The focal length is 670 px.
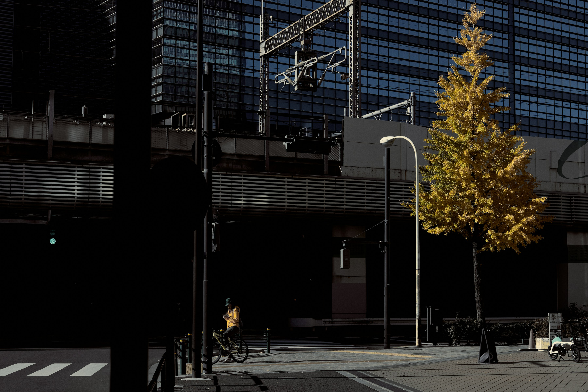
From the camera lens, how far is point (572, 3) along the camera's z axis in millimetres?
72076

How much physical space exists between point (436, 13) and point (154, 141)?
44.6 m

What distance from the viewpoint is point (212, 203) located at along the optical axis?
91.4ft

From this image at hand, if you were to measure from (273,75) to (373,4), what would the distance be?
12099 mm

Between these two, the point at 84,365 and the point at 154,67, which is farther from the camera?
the point at 154,67

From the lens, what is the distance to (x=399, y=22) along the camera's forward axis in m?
64.2

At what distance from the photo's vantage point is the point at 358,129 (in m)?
32.0

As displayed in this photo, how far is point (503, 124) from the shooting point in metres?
69.6

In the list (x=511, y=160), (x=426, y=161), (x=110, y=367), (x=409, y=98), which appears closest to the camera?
(x=110, y=367)

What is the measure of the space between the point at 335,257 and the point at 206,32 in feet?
116

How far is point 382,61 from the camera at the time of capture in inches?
2505

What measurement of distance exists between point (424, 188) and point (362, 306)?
6542 mm

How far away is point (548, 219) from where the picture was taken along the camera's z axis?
87.9ft

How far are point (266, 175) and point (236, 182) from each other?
1.43m

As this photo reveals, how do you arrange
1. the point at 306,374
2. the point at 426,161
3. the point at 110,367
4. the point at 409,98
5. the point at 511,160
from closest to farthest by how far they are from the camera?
the point at 110,367, the point at 306,374, the point at 511,160, the point at 426,161, the point at 409,98

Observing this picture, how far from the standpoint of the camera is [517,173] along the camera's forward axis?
2907 cm

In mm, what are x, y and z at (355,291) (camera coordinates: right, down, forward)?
(2871, 4481, 31282)

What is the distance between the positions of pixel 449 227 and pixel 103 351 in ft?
44.7

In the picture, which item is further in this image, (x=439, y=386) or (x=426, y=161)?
(x=426, y=161)

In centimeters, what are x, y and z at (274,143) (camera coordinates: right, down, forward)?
(-90, -244, 3112)

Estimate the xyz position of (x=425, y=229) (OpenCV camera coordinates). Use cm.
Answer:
(517, 130, 2621)

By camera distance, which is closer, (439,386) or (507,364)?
(439,386)

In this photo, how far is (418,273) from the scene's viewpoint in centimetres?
2616
